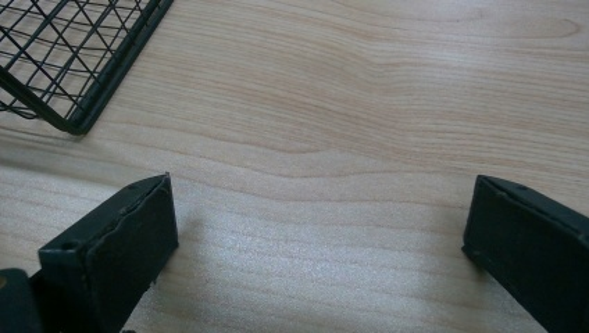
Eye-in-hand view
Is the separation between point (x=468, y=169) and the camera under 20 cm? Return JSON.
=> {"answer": true}
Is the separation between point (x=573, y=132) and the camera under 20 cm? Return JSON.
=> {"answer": true}
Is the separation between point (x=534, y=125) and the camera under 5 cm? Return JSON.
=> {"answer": false}
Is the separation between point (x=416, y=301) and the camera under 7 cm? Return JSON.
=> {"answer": false}
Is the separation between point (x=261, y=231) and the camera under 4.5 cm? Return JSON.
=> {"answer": false}
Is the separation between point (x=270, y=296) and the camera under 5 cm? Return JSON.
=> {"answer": false}
